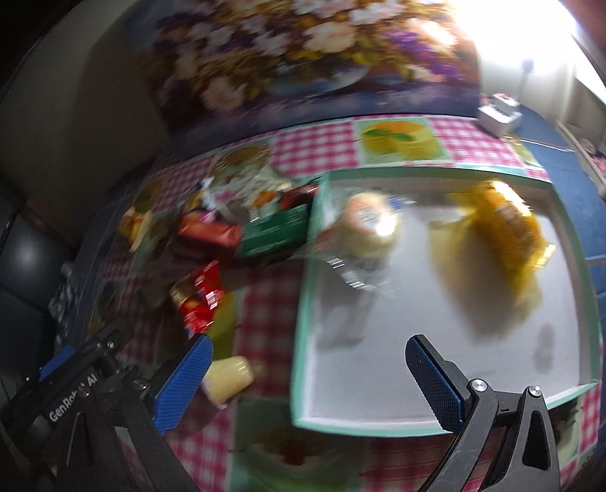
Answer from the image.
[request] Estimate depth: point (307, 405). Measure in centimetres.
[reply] 14.9 centimetres
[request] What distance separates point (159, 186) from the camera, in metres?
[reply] 0.397 metres
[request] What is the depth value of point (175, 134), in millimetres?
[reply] 364 millimetres
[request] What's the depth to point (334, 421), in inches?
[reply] 6.0 inches
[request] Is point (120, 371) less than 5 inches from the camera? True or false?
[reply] false
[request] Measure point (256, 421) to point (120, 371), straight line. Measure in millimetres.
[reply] 232 millimetres
